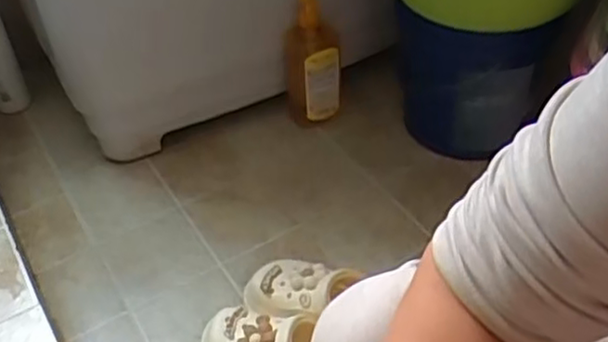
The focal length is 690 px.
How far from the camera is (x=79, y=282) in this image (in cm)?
105.7

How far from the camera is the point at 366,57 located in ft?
4.141

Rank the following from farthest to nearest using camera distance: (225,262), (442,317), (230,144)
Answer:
(230,144) > (225,262) > (442,317)

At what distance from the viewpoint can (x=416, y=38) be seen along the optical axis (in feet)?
3.907

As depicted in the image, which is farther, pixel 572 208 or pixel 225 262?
pixel 225 262

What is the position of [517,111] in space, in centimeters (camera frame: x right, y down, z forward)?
(34.9, -9.8, 113.5)

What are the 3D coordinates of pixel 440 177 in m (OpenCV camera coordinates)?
(0.220, 0.010, 1.117)

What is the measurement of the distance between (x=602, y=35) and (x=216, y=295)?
0.634m

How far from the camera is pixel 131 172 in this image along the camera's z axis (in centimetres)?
120.6

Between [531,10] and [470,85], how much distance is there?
0.488 feet

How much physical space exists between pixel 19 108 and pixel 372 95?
0.729m

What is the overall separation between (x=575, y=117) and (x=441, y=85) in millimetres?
757

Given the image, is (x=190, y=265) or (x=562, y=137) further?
(x=190, y=265)

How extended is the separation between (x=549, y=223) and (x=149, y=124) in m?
0.919

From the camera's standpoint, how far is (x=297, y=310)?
0.911 m

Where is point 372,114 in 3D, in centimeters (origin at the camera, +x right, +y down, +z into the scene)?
(11.9, -9.7, 119.9)

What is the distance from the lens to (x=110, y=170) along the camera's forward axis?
1.217 meters

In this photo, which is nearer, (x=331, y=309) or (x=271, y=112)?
(x=331, y=309)

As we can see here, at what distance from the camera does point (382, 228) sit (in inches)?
42.78

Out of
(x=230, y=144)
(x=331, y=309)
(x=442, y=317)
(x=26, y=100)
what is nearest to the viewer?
(x=442, y=317)

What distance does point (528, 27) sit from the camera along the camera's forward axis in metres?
0.956

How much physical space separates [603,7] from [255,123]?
1.903 feet

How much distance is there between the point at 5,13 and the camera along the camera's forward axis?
4.945 ft
